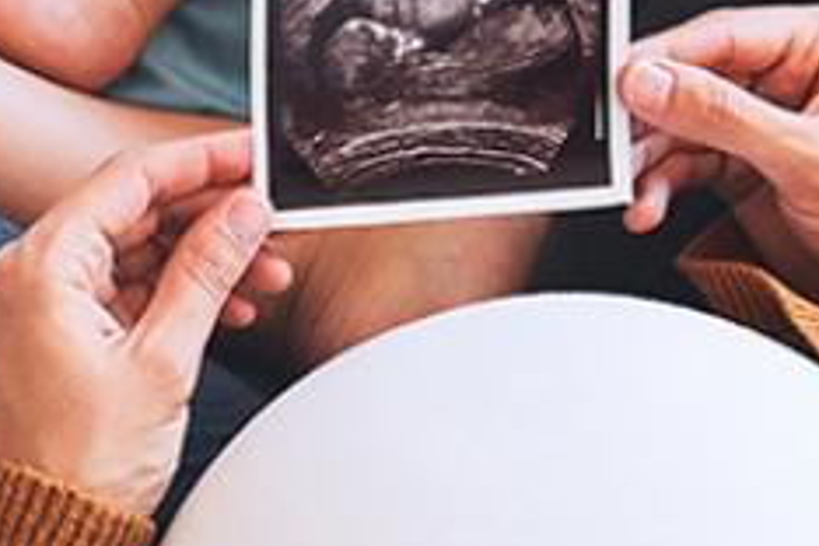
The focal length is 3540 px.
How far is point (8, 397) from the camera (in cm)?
92.9
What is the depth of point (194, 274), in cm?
94.6
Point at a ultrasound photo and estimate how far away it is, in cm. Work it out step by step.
Pixel: (442, 82)
Edge pixels: (253, 106), (621, 54)
Apparent size = sqrt((621 - 253)**2 + (106 - 54)**2) = 372 px
True size ~ 10.3 cm
Depth = focal length * true size / apparent size = 3540 * 10.3 / 372 = 98.0 cm
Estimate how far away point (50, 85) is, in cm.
112.8
